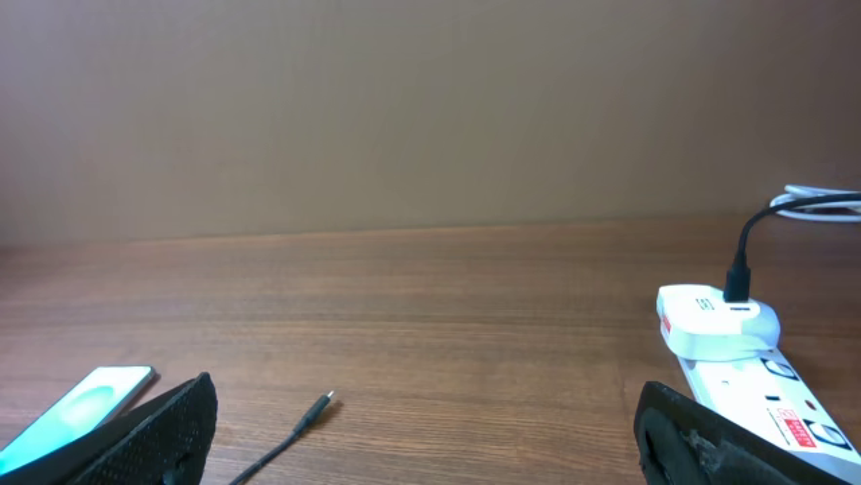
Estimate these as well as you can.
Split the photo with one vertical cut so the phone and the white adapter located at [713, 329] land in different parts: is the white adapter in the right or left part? right
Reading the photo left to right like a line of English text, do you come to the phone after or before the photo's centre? before
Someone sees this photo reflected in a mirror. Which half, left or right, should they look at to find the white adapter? left
